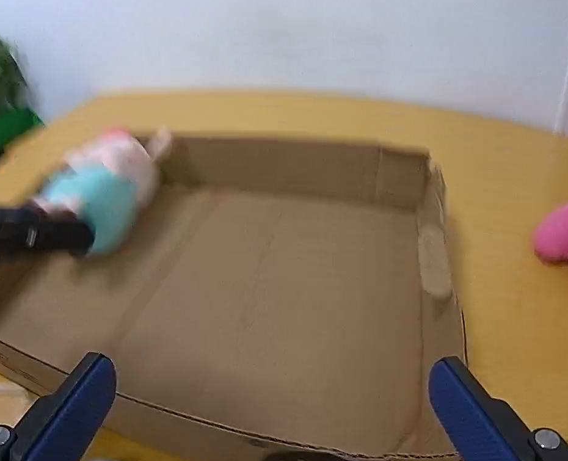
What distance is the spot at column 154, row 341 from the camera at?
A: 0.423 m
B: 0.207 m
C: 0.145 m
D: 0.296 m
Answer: D
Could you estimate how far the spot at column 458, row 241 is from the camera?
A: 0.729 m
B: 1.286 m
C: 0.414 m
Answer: C
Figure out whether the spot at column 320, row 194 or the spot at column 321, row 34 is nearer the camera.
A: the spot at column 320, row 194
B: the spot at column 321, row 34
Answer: A
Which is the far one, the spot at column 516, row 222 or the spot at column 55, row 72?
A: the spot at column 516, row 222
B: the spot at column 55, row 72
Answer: B
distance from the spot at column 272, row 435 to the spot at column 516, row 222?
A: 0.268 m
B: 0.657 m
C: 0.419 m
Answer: C
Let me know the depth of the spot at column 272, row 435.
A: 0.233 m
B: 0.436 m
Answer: A
